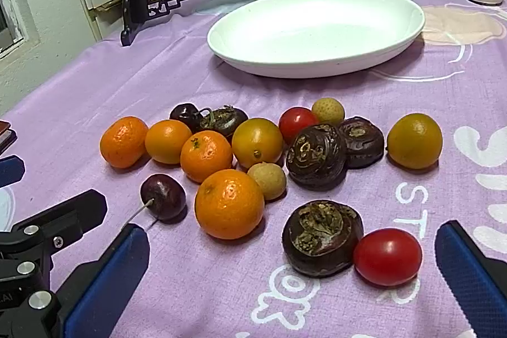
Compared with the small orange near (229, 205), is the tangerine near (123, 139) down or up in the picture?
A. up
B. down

A

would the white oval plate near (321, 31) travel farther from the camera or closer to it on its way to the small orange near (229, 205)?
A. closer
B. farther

A

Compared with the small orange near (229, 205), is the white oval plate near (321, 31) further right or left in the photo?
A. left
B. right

B

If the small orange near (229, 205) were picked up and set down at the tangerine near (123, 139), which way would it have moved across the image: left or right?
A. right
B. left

B

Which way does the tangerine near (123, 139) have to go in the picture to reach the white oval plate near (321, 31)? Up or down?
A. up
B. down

A

